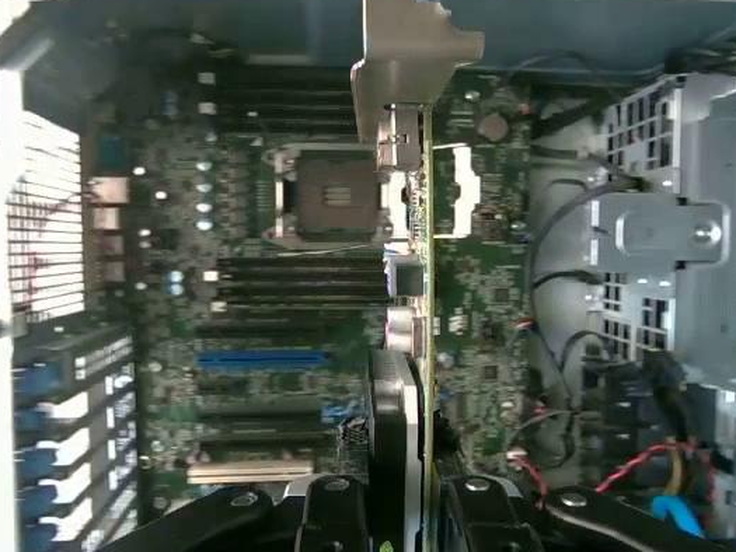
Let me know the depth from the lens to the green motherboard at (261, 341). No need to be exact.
40 cm
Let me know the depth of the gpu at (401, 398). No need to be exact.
13 cm
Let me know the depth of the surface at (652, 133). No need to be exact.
36 cm
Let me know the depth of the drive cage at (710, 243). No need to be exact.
34 cm
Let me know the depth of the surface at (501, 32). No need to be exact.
33 cm
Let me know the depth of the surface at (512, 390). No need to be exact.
41 cm
